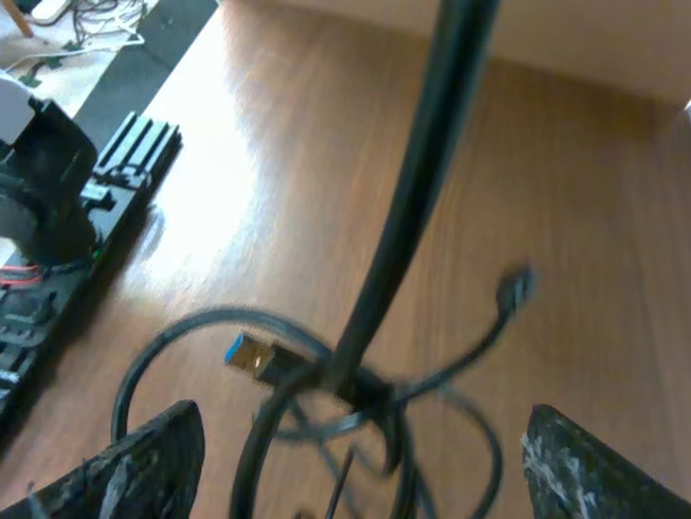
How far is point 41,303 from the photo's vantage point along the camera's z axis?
0.415 metres

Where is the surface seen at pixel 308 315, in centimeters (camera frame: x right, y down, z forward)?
(-3.7, 5.7, 48.1)

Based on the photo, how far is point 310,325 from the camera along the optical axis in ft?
1.557

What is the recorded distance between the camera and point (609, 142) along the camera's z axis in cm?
70.7

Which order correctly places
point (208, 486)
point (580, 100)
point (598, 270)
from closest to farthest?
point (208, 486) < point (598, 270) < point (580, 100)

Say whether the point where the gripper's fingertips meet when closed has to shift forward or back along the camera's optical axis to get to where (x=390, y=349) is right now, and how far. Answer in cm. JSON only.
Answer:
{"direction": "forward", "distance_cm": 37.7}

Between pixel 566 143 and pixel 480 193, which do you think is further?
pixel 566 143

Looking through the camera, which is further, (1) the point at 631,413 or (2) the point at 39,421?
(1) the point at 631,413

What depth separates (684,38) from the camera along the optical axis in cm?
70.9

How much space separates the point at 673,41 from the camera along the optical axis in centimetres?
71.3

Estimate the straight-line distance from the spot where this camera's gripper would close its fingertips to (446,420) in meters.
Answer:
0.376

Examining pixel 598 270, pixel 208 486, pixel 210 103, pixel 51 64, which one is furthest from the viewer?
pixel 51 64

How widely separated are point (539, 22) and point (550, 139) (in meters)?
0.198

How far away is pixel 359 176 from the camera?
59.4cm

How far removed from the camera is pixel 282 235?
0.529 metres

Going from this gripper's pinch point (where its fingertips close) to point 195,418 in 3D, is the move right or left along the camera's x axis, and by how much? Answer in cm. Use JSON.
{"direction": "left", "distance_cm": 3.4}

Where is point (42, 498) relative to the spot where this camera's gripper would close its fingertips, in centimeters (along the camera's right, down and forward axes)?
(-4.2, -0.5, -3.5)

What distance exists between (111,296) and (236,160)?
217mm

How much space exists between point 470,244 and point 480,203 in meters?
0.070

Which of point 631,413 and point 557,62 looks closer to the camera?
point 631,413

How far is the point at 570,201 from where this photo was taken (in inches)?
24.61

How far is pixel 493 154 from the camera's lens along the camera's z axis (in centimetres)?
65.3

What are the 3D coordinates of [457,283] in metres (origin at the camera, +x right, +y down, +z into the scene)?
(0.127, 0.027, 0.526)

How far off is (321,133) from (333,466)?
413 mm

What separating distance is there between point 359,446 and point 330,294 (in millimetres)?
154

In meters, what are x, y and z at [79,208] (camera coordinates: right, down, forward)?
(-0.230, -0.044, 0.414)

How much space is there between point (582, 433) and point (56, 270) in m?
0.468
